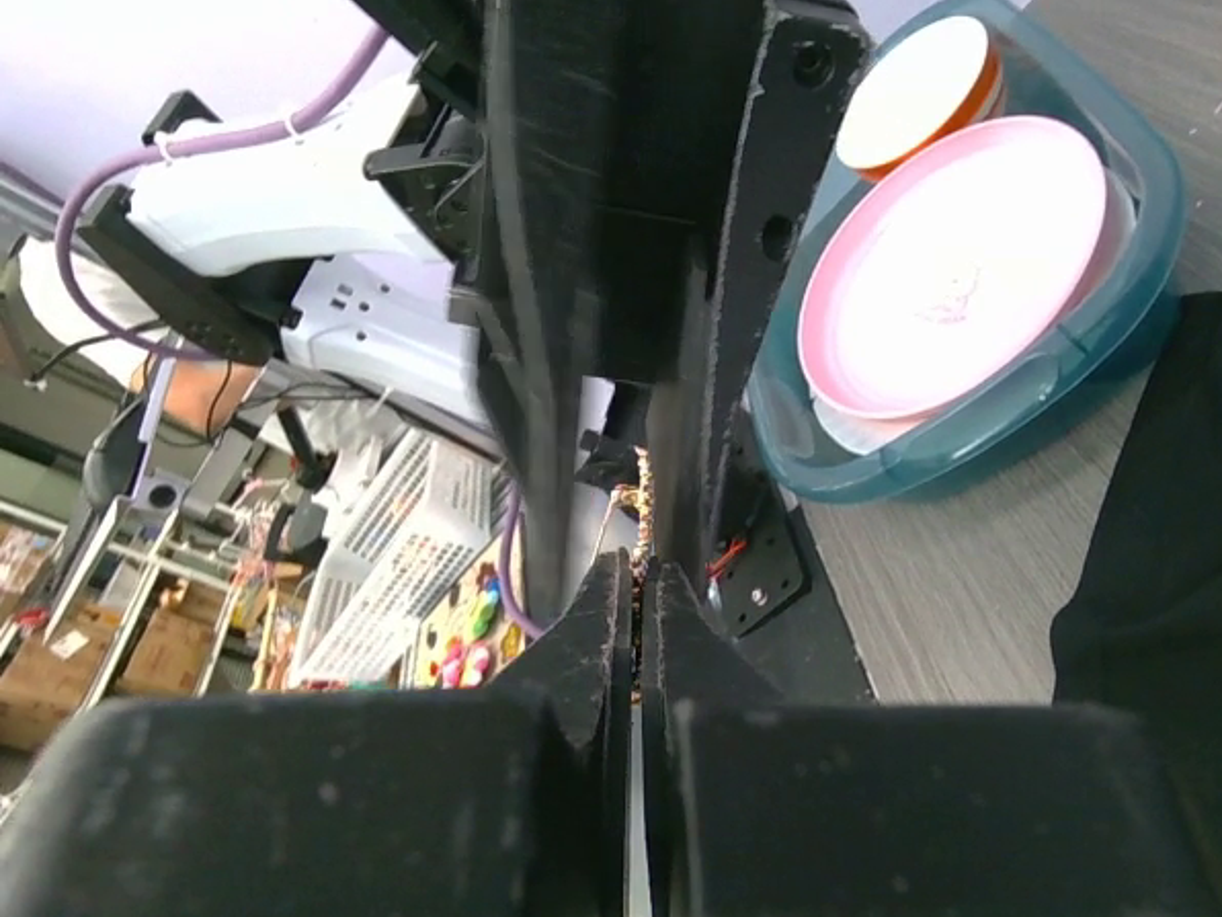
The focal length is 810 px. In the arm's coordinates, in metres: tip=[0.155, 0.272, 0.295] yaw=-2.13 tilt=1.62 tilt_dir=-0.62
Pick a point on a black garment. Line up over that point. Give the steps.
Black garment: pixel (1186, 620)
Where the gripper would land: (1219, 894)
Gap right in the picture ≈ 0.036 m, ignoring height (the point only appears left of the landing spot because of the viewpoint)
Gap up in the picture ≈ 0.090 m
Picture right, in the arm's axes = (cos(yaw), sin(yaw)) = (cos(-2.13), sin(-2.13)) = (-0.531, -0.848)
Picture up, in the arm's axes = (-sin(yaw), cos(yaw)) = (0.848, -0.531)
Move = gap right * picture right + gap up * picture up = 0.036 * (-0.531, -0.848) + 0.090 * (0.848, -0.531) = (0.057, -0.078) m
Goal = tip + move = (0.155, 0.272) + (0.057, -0.078) = (0.212, 0.194) m
Distance to move = sqrt(0.057^2 + (-0.078)^2) = 0.097 m
Already lined up (within 0.02 m)? 0.097 >= 0.02, so no
